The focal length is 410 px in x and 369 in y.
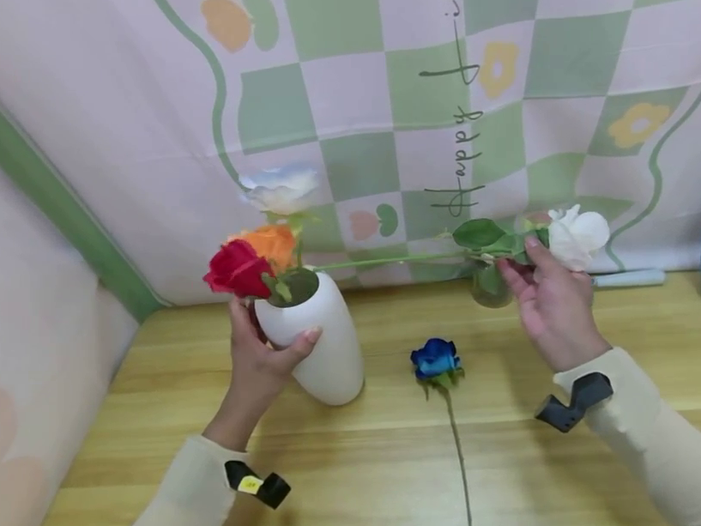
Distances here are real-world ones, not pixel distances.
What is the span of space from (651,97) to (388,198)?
1.008 ft

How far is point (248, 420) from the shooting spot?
1.316 feet

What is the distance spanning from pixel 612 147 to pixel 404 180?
25.3 centimetres

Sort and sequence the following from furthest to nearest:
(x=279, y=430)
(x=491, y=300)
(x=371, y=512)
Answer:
(x=491, y=300) > (x=279, y=430) > (x=371, y=512)

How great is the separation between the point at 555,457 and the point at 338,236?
0.394 m

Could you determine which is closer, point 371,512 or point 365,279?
point 371,512

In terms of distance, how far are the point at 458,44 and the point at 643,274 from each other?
1.590 feet

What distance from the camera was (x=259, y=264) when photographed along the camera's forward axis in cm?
34.5

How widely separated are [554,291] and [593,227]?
8.4 cm

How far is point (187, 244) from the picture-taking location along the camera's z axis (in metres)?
0.544

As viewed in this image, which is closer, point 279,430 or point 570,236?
point 570,236

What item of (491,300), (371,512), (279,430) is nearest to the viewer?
(371,512)

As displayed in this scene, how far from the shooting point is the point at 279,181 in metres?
0.364

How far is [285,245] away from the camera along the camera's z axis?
404 mm

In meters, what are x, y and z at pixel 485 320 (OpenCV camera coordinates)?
(0.209, 0.099, 0.625)

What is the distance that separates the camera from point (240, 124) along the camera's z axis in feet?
1.434

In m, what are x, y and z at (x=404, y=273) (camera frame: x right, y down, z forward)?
(0.090, 0.020, 0.683)

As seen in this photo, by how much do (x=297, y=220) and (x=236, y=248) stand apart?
0.084 metres

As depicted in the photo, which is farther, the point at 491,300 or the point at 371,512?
the point at 491,300

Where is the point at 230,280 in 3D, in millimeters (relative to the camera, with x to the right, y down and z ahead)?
(-95, 15, 328)

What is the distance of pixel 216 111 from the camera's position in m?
0.424

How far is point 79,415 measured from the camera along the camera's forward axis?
0.557 m

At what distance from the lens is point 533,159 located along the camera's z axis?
0.501 meters
